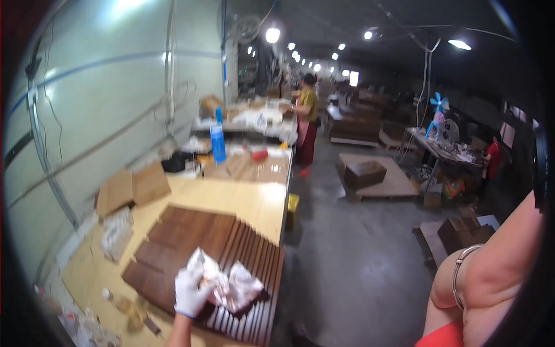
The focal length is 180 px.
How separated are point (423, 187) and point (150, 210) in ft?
10.39

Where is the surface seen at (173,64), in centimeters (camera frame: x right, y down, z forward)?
(-109.3, -111.1, 140.9)

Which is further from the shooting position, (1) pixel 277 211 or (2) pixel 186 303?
(1) pixel 277 211

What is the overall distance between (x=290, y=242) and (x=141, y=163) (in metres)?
1.54

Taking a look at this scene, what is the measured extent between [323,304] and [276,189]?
102.7cm

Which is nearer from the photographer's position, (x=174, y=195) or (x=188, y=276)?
(x=188, y=276)

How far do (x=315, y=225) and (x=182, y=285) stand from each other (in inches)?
66.63

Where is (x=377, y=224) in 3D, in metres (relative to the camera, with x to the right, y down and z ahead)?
(1.159, 0.637, 1.719)

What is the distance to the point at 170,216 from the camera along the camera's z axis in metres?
0.63

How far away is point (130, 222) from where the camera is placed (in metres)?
0.68

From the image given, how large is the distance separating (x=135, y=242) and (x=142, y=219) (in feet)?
0.58

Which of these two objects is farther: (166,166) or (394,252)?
(394,252)

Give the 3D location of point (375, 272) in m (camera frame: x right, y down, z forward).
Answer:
(0.899, 0.941, 1.234)

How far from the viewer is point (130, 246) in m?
0.56

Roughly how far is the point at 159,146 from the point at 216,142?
759 mm

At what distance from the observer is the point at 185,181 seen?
1.08 m

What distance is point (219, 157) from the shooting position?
1.31 metres

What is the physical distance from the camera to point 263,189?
3.407 ft

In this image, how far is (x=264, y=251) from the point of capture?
2.021ft

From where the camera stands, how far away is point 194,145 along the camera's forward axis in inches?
56.69

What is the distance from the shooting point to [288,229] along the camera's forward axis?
1.72m

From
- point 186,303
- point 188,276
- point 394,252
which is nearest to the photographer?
point 186,303

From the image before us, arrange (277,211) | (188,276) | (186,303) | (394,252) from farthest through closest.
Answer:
1. (394,252)
2. (277,211)
3. (188,276)
4. (186,303)
